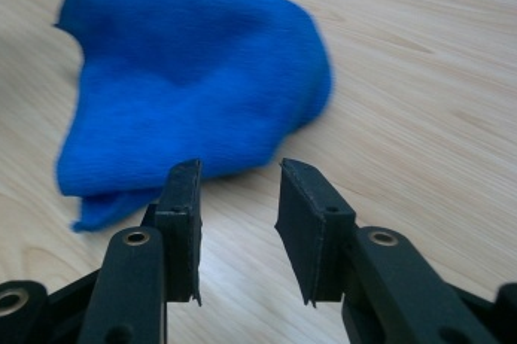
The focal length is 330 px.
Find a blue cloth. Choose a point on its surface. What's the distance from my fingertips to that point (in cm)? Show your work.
Where the fingertips would meet: at (239, 183), depth ~ 11.2 cm
Blue cloth: at (206, 72), depth ~ 17.9 cm
Forward = object depth - fingertip depth = 17.9 - 11.2 = 6.7 cm
Right of the fingertips ~ -1.3 cm
Down from the fingertips ~ -5.8 cm
Distance = sqrt(forward**2 + right**2 + down**2) = sqrt(6.7**2 + (-1.3)**2 + (-5.8)**2) = 9.0 cm
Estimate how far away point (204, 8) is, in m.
0.164
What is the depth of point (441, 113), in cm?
19.9
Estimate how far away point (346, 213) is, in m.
0.073
